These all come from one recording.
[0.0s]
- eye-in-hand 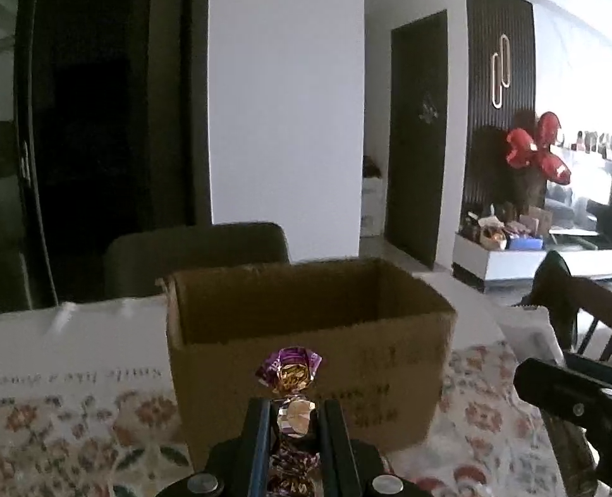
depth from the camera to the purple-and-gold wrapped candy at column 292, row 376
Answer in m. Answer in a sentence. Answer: The purple-and-gold wrapped candy at column 292, row 376 has a depth from the camera of 0.13 m.
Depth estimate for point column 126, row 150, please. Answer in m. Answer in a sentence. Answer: Point column 126, row 150 sits 1.44 m from the camera.
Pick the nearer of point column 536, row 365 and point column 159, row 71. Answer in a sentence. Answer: Of point column 536, row 365 and point column 159, row 71, the camera is closer to point column 536, row 365.
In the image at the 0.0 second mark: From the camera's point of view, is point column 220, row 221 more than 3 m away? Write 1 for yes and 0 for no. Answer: 0
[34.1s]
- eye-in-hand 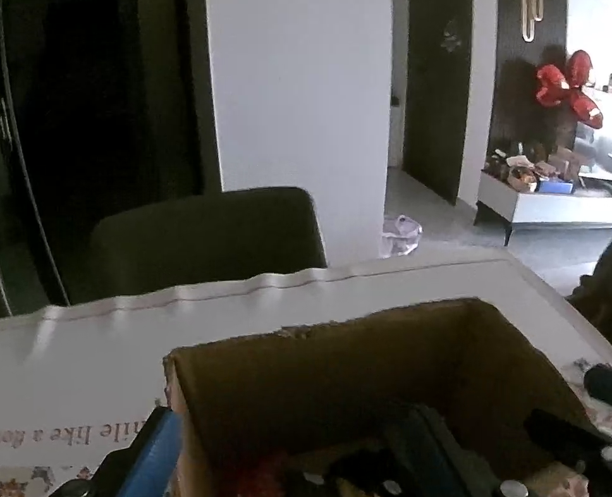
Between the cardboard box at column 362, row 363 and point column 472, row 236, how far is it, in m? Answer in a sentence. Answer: Measured point to point, point column 472, row 236 and the cardboard box at column 362, row 363 are 2.38 m apart.
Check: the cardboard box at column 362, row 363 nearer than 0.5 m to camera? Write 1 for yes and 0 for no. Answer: 1
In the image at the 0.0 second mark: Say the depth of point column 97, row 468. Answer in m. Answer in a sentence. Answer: Point column 97, row 468 appears at a camera distance of 0.29 m.
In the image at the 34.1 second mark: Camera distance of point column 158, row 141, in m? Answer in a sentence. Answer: From the lens, point column 158, row 141 is about 1.32 m away.
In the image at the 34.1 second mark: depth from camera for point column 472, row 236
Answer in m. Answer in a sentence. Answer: From the lens, point column 472, row 236 is about 2.40 m away.
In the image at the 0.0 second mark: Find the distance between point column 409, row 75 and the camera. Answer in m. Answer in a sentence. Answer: The photo places point column 409, row 75 at a depth of 3.19 m.
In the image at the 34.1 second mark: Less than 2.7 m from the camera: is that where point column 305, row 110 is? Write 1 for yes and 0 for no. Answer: 1
